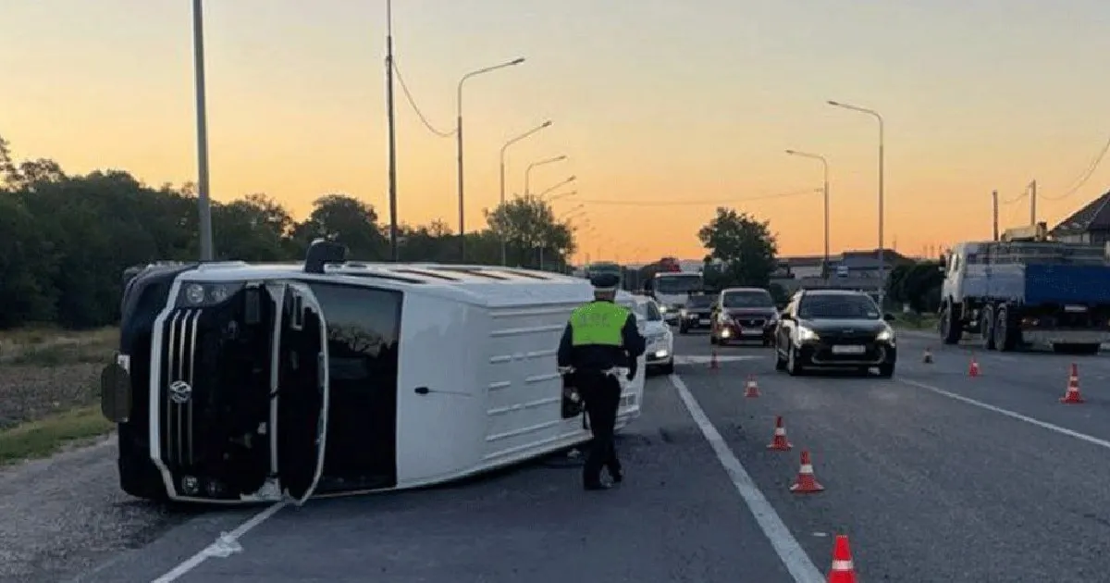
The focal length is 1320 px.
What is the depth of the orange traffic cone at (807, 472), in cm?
1025.0
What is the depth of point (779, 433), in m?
12.891
